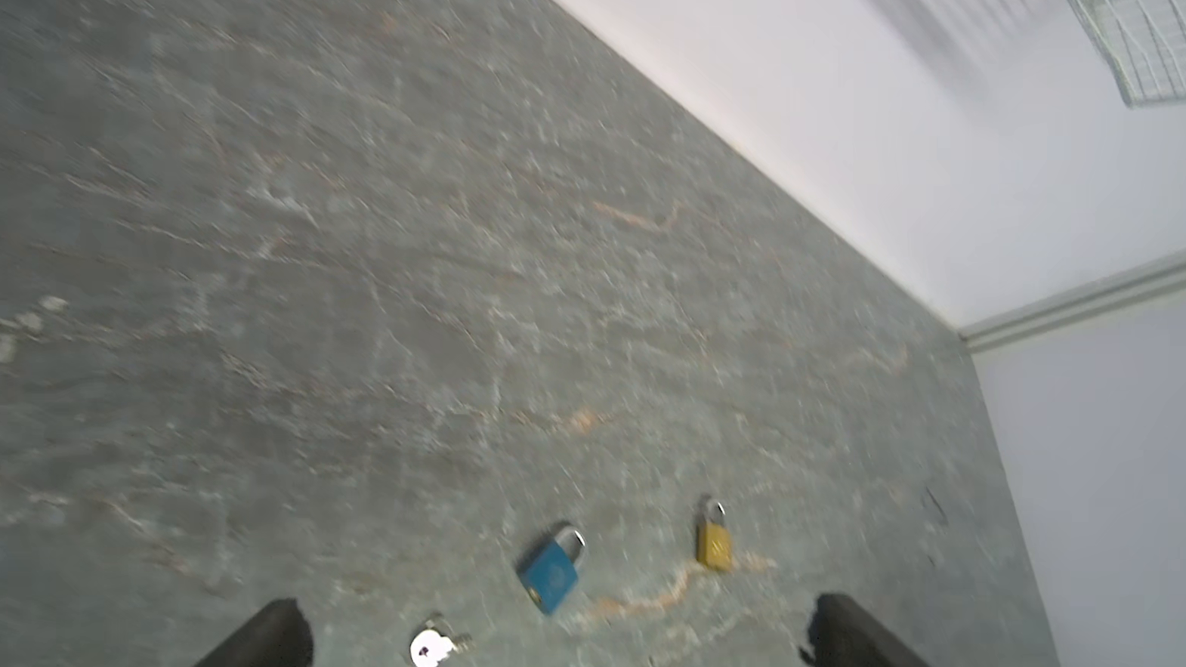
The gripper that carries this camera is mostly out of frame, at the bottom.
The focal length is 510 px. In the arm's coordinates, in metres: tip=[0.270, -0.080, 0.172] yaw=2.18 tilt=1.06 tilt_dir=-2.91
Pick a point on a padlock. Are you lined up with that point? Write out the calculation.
Padlock: at (547, 578)
Spot straight below the gripper: (329, 629)
Offset right in the picture ≈ 0.100 m
Offset up in the picture ≈ 0.021 m
Picture right, in the arm's axes = (cos(yaw), sin(yaw)) = (cos(2.18), sin(2.18)) = (-0.572, 0.820)
Picture up, in the arm's axes = (-sin(yaw), cos(yaw)) = (-0.820, -0.572)
Move = offset right × picture right + offset up × picture up = 0.100 × (-0.572, 0.820) + 0.021 × (-0.820, -0.572) = (-0.074, 0.070) m
New position = tip + move = (0.270, -0.080) + (-0.074, 0.070) = (0.196, -0.010) m
Length of the move = √((-0.074)² + 0.070²) = 0.102 m
Lined up (within 0.02 m)? 0.102 ≥ 0.02, so no
